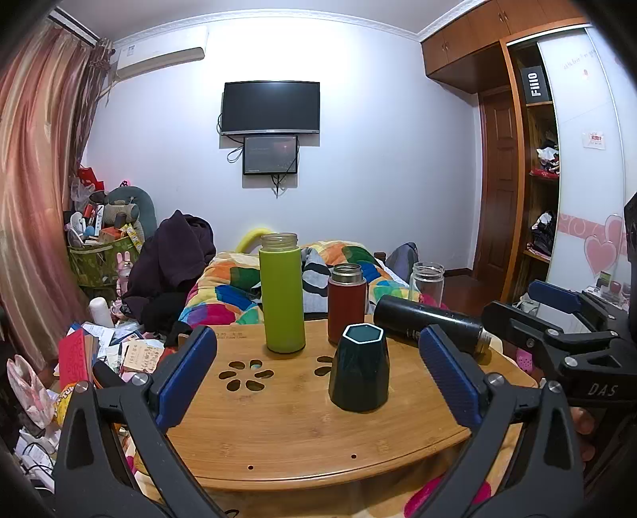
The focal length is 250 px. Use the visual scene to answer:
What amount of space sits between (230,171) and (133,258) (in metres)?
0.971

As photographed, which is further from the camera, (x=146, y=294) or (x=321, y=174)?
(x=321, y=174)

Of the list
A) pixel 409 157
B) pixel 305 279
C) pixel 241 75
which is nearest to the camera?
pixel 305 279

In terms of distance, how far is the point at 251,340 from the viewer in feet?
1.314

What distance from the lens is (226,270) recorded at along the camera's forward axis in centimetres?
90.5

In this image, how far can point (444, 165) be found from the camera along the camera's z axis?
2.043m

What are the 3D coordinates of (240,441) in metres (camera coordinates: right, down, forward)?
(-0.082, 0.192, 0.193)

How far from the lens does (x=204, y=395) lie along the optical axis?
10.11 inches

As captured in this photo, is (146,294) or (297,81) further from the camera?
(297,81)

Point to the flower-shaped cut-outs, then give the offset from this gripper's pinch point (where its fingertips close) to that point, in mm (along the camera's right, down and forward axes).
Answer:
(247,375), offset (-101, 132, 178)

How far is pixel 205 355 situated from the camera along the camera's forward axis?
0.322ft

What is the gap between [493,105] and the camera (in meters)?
1.666

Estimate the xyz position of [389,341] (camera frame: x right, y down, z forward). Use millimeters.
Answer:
(121, 144, 393)

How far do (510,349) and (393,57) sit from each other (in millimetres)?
2562

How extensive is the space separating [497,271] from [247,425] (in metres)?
2.585

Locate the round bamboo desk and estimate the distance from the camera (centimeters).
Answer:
[303, 430], 21.5 centimeters

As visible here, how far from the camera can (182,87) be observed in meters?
1.397

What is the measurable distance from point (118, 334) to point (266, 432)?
2.519 ft

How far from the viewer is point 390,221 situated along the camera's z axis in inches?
81.57
